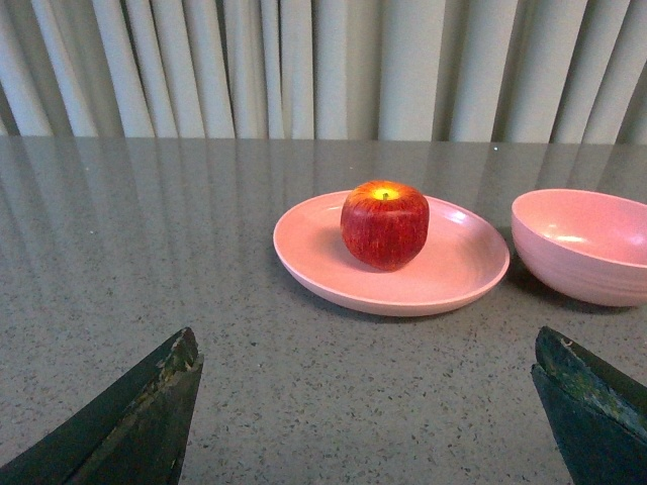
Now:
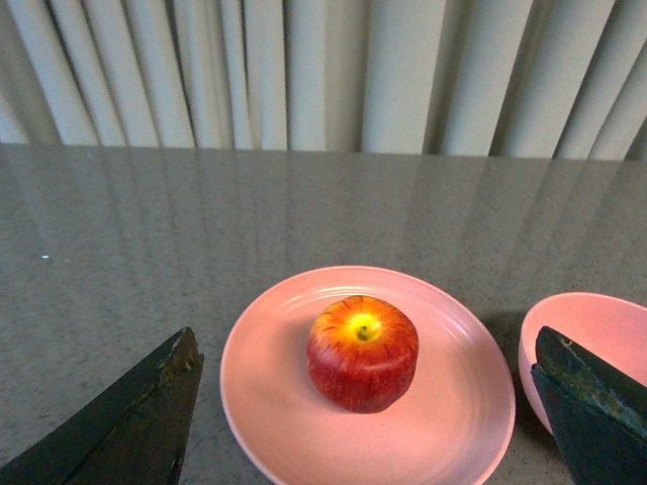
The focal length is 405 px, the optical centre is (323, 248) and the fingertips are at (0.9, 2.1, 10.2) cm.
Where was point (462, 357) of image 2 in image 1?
[468, 246]
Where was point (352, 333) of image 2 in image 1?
[377, 195]
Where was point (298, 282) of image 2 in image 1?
[331, 199]
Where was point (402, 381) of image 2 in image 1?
[417, 228]
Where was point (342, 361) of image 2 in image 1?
[369, 209]
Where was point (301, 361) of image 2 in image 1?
[335, 247]
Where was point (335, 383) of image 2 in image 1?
[364, 229]
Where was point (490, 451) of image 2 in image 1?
[490, 283]
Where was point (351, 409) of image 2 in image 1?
[378, 260]
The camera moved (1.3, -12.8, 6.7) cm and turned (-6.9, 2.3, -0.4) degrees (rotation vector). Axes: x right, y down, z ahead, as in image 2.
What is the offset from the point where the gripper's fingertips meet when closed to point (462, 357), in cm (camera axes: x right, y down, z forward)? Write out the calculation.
Match in image 1: (468, 246)
Lens distortion: small
With the camera's turn undone = (468, 246) rotated by (6.9, -2.3, 0.4) degrees = (451, 198)
Disparity in y = 198 - 357 = -159 px
Pixels from centre = 198 - 248 = -50 px
Depth = (focal length * move down - pixels from centre * move ahead) / disparity = (405 * (-12.8) - (-50) * 6.7) / (-159) = (-5184 - (-335)) / (-159) = -4849 / (-159) = 30.5 cm
Right of the camera = (x - centre x) * depth / focal length = (462 - 323) * 30.5 / 405 = 10.5 cm
Down from the camera = (y - centre y) * depth / focal length = (357 - 248) * 30.5 / 405 = 8.2 cm
From the fingertips = (right, down, depth) - fingertips = (10.5, 8.2, 30.5) - (0.9, 2.1, 10.2) = (9.6, 6.1, 20.3) cm
Between the fingers? no
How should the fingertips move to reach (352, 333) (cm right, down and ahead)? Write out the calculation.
Match in image 1: (377, 195)
Lens distortion: small
With the camera's turn undone = (377, 195) rotated by (6.9, -2.3, 0.4) degrees = (362, 145)
Disparity in y = 145 - 333 = -188 px
Pixels from centre = 145 - 248 = -103 px
Depth = (focal length * move down - pixels from centre * move ahead) / disparity = (405 * (-12.8) - (-103) * 6.7) / (-188) = (-5184 - (-690.1)) / (-188) = -4493.9 / (-188) = 23.9 cm
Right of the camera = (x - centre x) * depth / focal length = (352 - 323) * 23.9 / 405 = 1.7 cm
Down from the camera = (y - centre y) * depth / focal length = (333 - 248) * 23.9 / 405 = 5.0 cm
From the fingertips = (right, down, depth) - fingertips = (1.7, 5.0, 23.9) - (0.9, 2.1, 10.2) = (0.8, 2.9, 13.7) cm
Between the fingers? no
